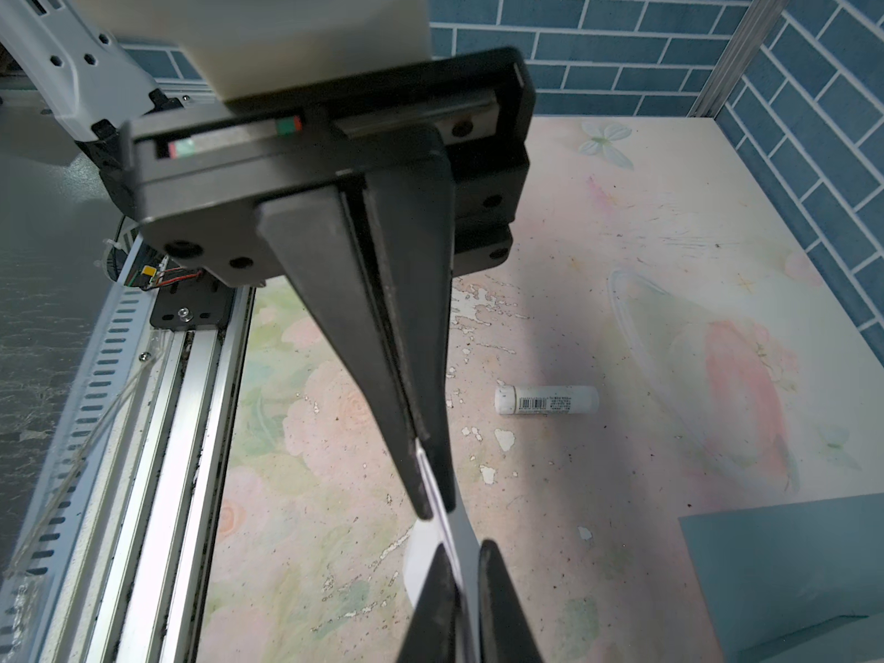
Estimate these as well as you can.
What direction, left or right, puts the gripper in line with the white glue stick at <564, 399>? Relative to the end effector, the white glue stick at <564, 399> falls on the right.
What distance along the pointing axis separates the jaws from the white glue stick at <564, 399>? The fingertips would come level with the white glue stick at <564, 399> after a forward move of 234 millimeters.
